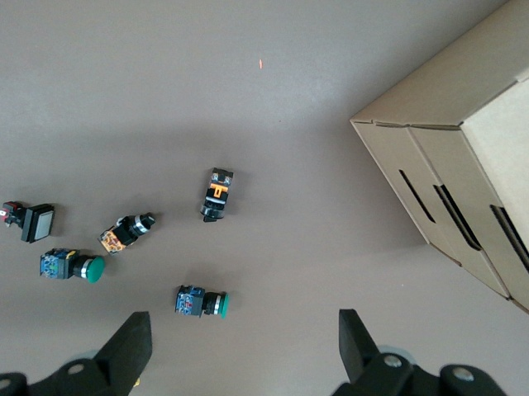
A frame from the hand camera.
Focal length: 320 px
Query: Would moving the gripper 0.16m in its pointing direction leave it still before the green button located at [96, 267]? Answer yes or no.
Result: Yes
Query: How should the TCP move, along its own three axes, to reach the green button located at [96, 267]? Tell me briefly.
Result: Move the gripper 0.238m to the left, 0.077m down and 0.301m forward.
